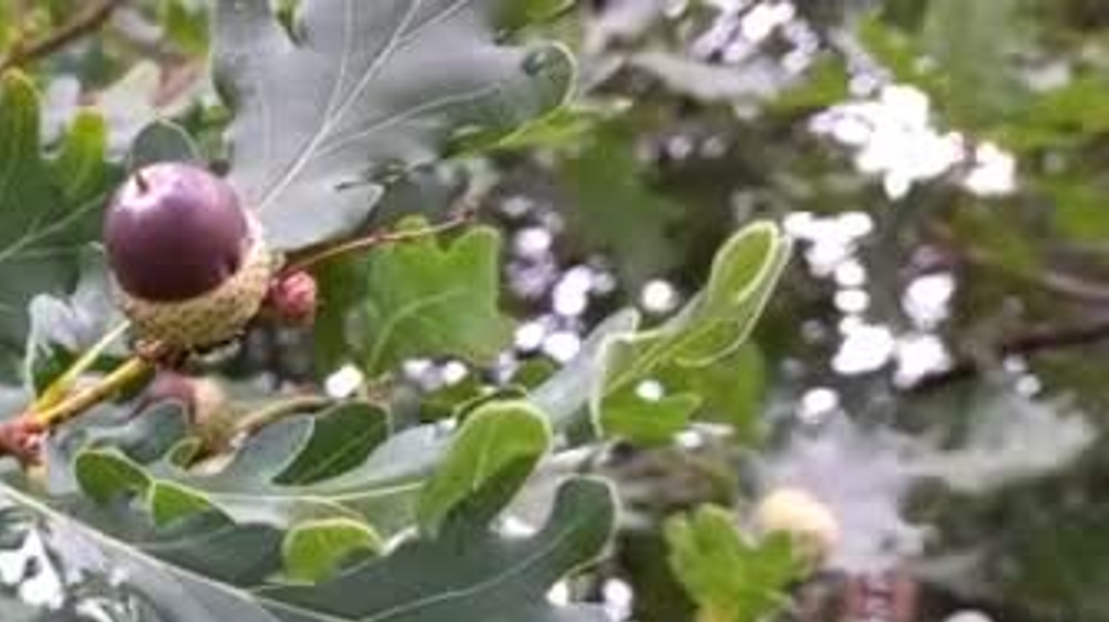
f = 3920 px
- Please estimate how far the spot at <84, 335> lies from the stem at <372, 243>. (Unit: centimetres) Tell me briefly.
- Straight line: 3.3 centimeters.
- If I'm looking through this camera, how far away is the stem at <372, 243>? (Unit: centimetres) Answer in a sentence.
- It's roughly 39.4 centimeters from the lens.
- Say the depth of the spot at <259, 511>. (Unit: centimetres) Tell me briefly.
- 37.1 centimeters from the camera.
